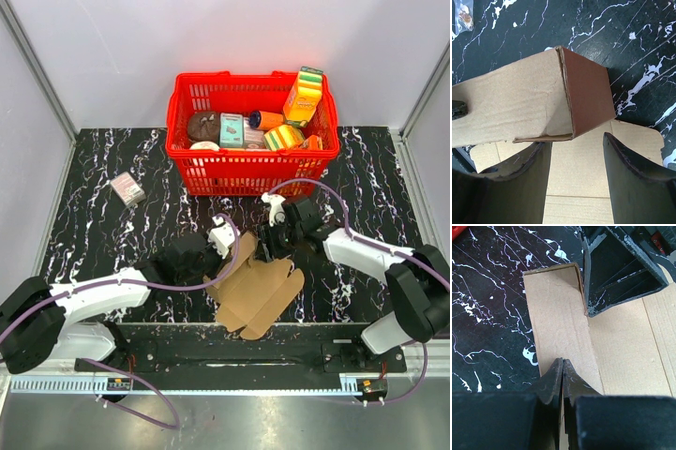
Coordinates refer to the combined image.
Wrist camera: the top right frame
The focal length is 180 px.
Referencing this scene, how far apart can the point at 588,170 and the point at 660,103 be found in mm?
107

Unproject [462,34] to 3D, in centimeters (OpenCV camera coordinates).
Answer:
(-13.8, -10.6, 26.2)

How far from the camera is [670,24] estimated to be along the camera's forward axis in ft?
0.480

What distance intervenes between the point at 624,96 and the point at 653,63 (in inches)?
1.52

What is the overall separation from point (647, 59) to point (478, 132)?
15.4cm

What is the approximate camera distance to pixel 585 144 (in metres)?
0.202

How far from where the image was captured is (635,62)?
0.165 meters

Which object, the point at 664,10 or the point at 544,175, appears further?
the point at 664,10

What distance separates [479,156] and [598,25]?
0.256 m

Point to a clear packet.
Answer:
(463, 14)

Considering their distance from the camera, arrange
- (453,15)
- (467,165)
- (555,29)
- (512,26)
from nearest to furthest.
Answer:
1. (555,29)
2. (512,26)
3. (453,15)
4. (467,165)

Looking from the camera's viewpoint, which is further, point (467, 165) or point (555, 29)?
point (467, 165)

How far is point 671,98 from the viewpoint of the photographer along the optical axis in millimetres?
155

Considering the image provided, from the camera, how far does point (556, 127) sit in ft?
0.360

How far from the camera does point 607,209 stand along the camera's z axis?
203 millimetres

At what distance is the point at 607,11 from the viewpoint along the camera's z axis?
16.9 centimetres

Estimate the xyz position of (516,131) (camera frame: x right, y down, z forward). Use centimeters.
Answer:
(-3.2, 1.3, 12.6)

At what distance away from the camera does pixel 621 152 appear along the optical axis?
96mm
